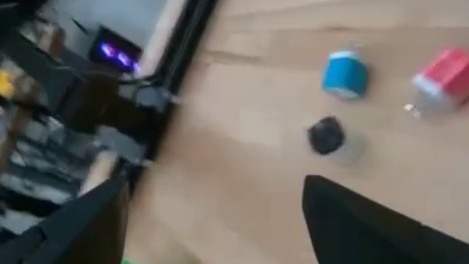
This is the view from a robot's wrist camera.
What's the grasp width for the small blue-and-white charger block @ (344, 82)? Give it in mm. 35 mm
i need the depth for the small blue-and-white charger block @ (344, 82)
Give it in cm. 34 cm
